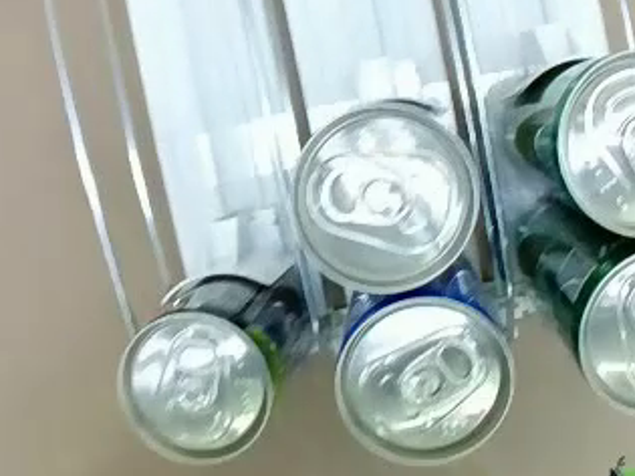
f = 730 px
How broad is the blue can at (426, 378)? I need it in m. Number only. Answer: 0.052
